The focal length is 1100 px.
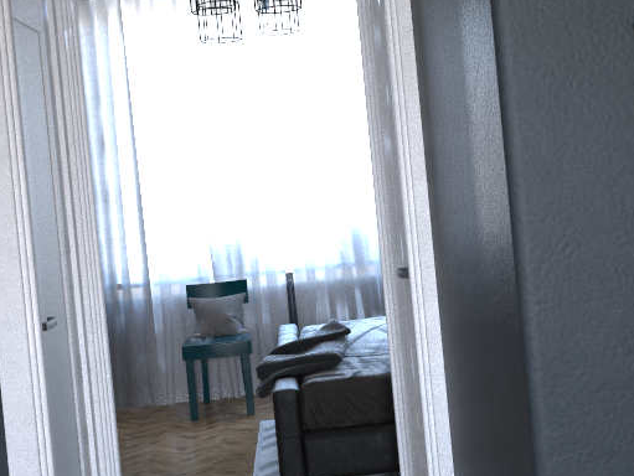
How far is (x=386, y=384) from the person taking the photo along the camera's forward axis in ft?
15.7

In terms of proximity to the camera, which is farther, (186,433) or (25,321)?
(186,433)

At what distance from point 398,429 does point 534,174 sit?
2262 millimetres

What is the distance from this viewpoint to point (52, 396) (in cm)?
335

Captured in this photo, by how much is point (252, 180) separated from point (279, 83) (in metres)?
0.68

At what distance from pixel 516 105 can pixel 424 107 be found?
3.27 feet

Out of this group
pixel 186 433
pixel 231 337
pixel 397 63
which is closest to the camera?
pixel 397 63

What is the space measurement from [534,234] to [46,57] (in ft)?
7.53

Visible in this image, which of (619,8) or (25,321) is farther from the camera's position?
(25,321)

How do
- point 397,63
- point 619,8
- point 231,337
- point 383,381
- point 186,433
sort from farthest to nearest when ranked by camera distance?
point 231,337
point 186,433
point 383,381
point 397,63
point 619,8

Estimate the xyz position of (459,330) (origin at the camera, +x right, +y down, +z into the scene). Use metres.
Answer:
(0.33, 0.21, 2.52)

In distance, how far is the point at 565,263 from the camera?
1769 millimetres

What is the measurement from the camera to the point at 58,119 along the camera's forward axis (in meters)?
3.71

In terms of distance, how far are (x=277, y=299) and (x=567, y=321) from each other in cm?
572

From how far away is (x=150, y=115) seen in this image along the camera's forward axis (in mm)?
7346

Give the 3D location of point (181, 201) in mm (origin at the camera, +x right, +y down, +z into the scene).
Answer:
(-902, -247, 7398)

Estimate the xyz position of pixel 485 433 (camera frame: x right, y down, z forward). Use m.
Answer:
(0.35, 0.40, 2.28)

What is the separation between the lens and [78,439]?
3.65 meters

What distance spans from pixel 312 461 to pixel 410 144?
2195mm

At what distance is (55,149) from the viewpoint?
3625mm

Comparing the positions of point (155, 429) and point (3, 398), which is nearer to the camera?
point (3, 398)

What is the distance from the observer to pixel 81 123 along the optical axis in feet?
12.4

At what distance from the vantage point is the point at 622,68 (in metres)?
1.75
